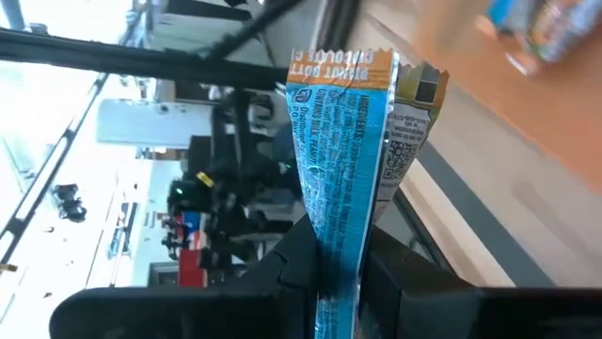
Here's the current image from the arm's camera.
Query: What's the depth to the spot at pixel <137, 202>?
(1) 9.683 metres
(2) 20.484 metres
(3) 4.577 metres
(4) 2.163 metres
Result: 3
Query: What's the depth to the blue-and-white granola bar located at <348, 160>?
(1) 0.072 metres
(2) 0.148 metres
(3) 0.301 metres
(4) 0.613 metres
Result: 1
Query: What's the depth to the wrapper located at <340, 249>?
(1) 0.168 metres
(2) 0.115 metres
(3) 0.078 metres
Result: 3
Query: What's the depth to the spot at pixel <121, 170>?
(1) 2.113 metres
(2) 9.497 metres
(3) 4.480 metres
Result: 3
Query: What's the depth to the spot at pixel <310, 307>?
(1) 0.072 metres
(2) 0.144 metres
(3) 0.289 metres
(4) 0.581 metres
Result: 1
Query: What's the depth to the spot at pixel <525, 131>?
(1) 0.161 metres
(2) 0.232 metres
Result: 2
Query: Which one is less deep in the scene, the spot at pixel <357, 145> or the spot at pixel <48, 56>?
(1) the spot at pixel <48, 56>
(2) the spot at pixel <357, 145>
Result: 2
